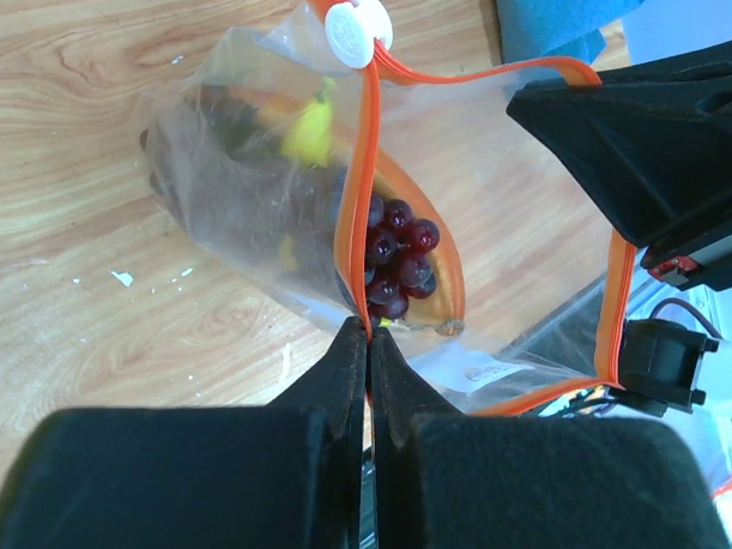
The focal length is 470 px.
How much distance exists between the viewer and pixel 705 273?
163 millimetres

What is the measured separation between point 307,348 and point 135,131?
8.13 inches

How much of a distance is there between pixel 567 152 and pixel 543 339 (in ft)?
1.228

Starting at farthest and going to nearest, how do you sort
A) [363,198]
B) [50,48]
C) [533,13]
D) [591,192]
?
[533,13]
[50,48]
[591,192]
[363,198]

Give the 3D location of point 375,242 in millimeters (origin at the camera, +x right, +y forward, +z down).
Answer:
(5, 243, -16)

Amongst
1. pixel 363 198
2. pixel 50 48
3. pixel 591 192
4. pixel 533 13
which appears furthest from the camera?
pixel 533 13

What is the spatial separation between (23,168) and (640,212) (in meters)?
0.346

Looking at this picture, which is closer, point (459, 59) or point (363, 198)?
point (363, 198)

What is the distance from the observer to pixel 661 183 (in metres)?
0.168

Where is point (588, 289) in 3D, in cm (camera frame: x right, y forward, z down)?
(27.0, 56.2, 1.8)

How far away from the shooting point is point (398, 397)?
0.087 metres

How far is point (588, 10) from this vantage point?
17.23 inches

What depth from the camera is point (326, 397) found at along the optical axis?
86 millimetres

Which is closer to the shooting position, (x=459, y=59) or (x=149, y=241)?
(x=149, y=241)

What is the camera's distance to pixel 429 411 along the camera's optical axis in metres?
0.080

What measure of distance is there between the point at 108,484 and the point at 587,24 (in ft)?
1.756

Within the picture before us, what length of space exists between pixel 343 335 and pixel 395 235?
0.130m

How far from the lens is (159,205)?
332 mm

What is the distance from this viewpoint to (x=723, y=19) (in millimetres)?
529

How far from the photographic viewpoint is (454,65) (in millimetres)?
447

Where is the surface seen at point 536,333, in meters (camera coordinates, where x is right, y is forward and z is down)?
(0.190, 0.521, 0.066)

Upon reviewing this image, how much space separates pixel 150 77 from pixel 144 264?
5.14 inches
